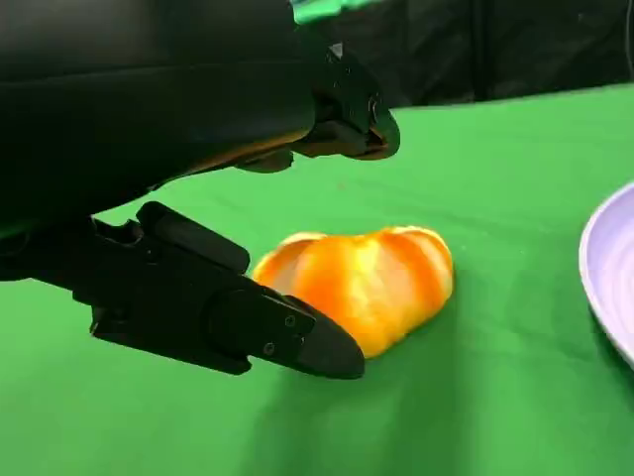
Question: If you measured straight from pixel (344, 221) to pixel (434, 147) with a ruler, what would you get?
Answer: 5.1 inches

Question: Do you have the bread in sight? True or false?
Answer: true

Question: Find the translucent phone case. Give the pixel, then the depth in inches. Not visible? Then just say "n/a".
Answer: n/a

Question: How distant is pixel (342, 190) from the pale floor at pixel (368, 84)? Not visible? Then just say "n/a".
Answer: n/a

